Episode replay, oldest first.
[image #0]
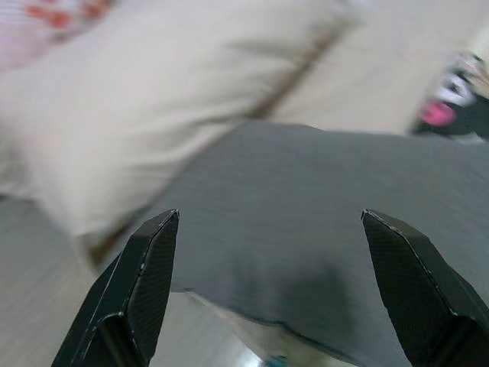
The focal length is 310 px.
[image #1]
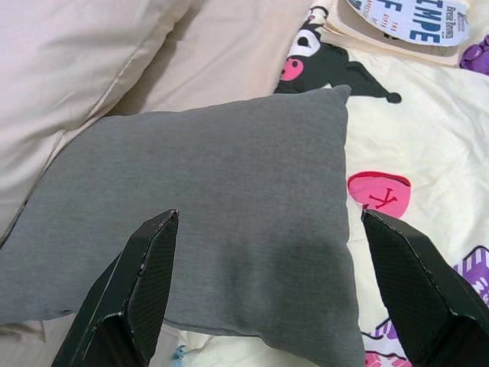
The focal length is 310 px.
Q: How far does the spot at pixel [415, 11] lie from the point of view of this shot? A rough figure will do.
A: 46 cm
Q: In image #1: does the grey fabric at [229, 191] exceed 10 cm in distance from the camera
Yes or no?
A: yes
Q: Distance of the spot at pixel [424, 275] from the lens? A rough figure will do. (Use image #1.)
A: 8 cm
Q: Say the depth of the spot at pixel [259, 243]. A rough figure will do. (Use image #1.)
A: 23 cm
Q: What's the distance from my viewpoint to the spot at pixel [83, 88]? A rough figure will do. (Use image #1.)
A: 35 cm
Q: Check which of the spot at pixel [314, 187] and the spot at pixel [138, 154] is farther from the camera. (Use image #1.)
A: the spot at pixel [138, 154]
